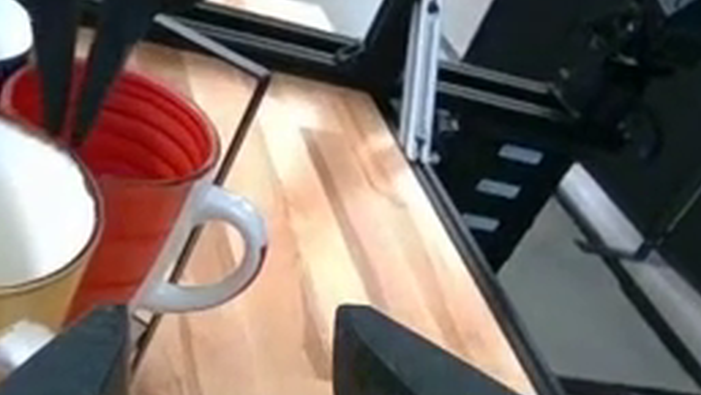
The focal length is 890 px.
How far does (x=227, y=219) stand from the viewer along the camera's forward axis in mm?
342

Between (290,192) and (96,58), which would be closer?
(96,58)

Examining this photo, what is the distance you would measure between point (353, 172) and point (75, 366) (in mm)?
622

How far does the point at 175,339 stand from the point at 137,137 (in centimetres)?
15.3

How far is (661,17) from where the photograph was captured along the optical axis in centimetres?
85.3

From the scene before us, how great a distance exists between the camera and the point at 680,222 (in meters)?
2.626

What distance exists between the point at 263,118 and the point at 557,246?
7.039ft

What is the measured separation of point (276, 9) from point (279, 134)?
0.675 feet

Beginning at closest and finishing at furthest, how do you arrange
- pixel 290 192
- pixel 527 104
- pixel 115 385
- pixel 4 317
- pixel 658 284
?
pixel 115 385 < pixel 4 317 < pixel 290 192 < pixel 527 104 < pixel 658 284

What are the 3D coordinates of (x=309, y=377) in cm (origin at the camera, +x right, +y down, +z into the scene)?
(-2.4, 9.8, 48.9)

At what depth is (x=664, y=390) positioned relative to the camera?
2339 millimetres

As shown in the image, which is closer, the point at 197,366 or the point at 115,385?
the point at 115,385

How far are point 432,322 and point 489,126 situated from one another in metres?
0.335

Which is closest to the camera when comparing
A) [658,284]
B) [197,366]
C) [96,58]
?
[96,58]

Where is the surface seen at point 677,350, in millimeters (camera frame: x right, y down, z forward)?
(821, 395, 2499)

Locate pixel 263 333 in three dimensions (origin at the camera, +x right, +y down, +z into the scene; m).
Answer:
(-0.051, 0.077, 0.502)

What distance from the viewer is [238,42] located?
2.546 feet

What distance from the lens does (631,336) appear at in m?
2.503

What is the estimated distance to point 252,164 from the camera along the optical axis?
64.6 cm

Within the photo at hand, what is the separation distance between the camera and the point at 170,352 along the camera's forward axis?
1.501 feet

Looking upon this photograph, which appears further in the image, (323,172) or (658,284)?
(658,284)

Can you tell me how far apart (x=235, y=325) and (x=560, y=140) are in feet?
1.667

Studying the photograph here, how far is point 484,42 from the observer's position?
325.8 cm
